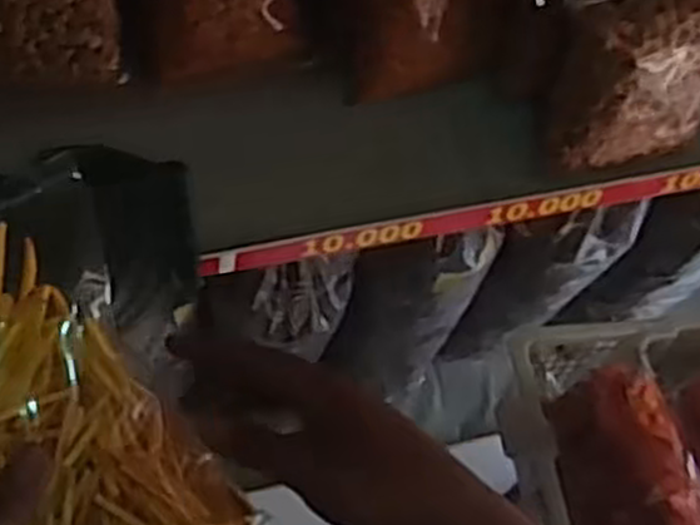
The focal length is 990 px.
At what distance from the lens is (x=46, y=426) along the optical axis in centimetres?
45.9

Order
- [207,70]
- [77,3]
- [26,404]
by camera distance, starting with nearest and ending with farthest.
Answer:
[26,404]
[77,3]
[207,70]

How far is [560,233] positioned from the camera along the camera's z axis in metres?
1.059

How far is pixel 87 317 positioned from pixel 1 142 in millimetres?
287

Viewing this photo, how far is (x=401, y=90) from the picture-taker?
2.449 feet

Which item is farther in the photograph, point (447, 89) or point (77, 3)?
point (447, 89)

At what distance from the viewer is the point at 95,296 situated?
0.482 meters

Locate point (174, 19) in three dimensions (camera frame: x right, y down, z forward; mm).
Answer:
(-129, -178, 707)

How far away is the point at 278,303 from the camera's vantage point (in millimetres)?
999

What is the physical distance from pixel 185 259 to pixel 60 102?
0.625 ft

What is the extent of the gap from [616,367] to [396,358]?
28.9 centimetres

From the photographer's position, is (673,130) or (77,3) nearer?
(77,3)

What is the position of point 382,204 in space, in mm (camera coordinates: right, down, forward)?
(23, -46, 782)

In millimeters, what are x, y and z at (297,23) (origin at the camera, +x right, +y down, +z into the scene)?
(-41, -180, 738)

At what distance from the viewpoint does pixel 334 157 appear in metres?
0.777

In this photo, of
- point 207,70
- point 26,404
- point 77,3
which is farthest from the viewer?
point 207,70

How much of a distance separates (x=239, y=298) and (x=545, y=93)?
0.400 meters

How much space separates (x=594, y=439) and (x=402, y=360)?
32.1 cm

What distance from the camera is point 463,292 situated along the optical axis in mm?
1117

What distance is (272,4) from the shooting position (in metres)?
0.728

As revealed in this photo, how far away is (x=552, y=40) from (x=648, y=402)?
15.81 inches

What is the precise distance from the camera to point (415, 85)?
2.450 feet
